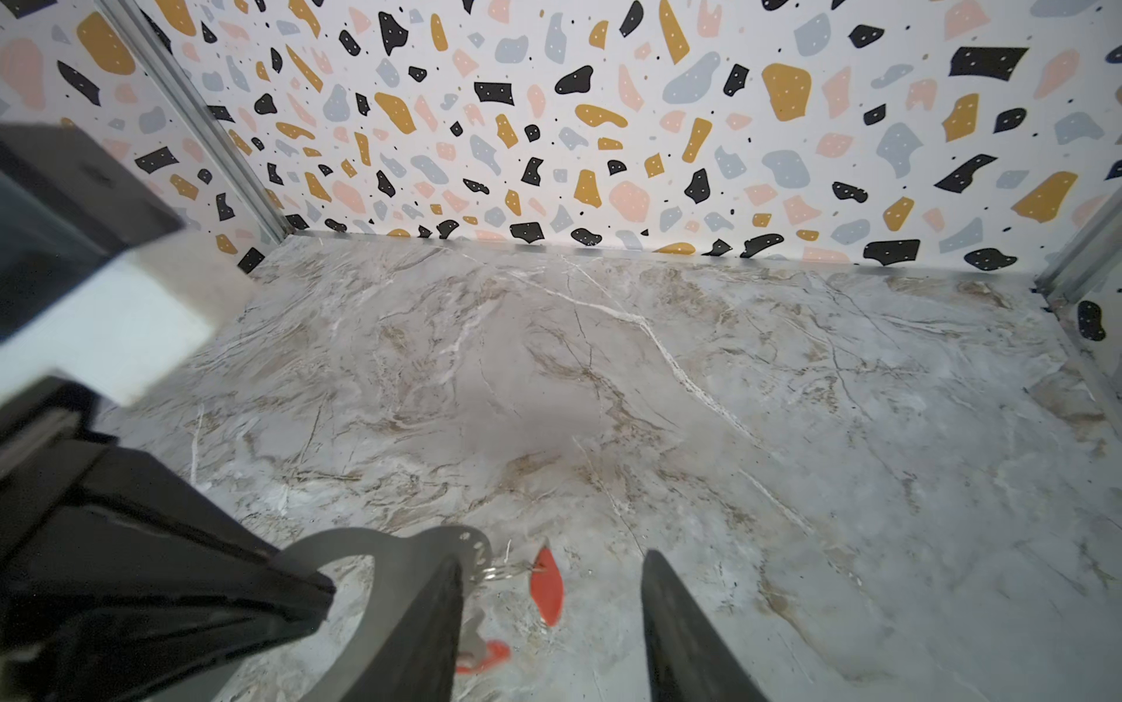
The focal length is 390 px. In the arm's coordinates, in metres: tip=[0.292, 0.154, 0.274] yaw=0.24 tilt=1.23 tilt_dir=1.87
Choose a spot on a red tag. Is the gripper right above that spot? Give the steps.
Red tag: at (547, 586)
Going straight down, the gripper lands at: (607, 686)
Offset right in the image ≈ -0.043 m
Offset up in the image ≈ 0.062 m
Image right, in the arm's axes = (cos(yaw), sin(yaw)) = (cos(0.24), sin(0.24)) = (0.971, 0.238)
Image up, in the arm's axes = (-sin(yaw), cos(yaw)) = (-0.238, 0.971)
Move = offset right · image right + offset up · image up = -0.043 · (0.971, 0.238) + 0.062 · (-0.238, 0.971) = (-0.057, 0.050) m
Goal = tip + move = (0.292, 0.154) + (-0.057, 0.050) = (0.235, 0.204) m
Length of the move = √((-0.057)² + 0.050²) = 0.076 m
Lined up (within 0.02 m)? 0.076 ≥ 0.02, so no
